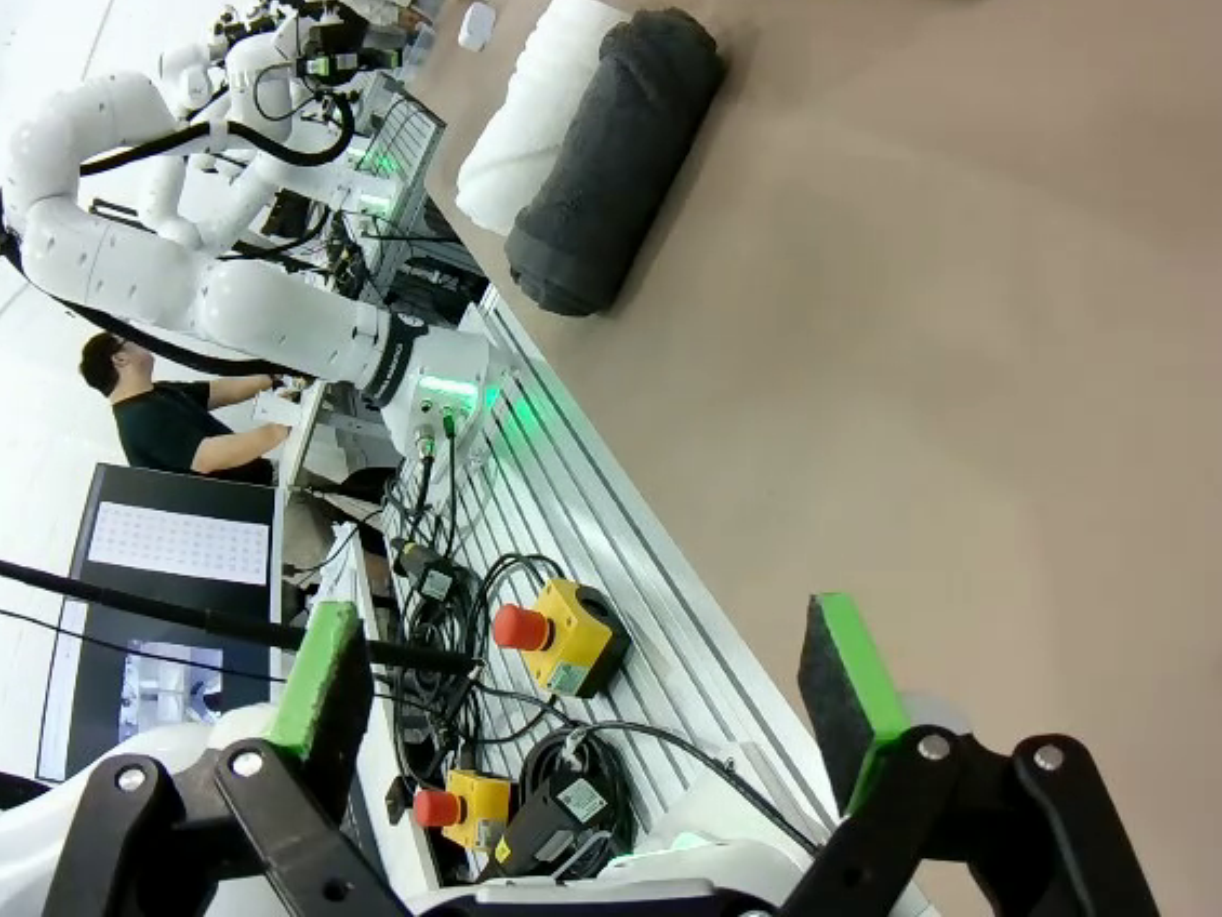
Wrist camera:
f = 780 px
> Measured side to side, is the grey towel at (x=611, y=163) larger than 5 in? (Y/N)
N
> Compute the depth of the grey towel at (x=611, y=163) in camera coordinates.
46.9 cm.
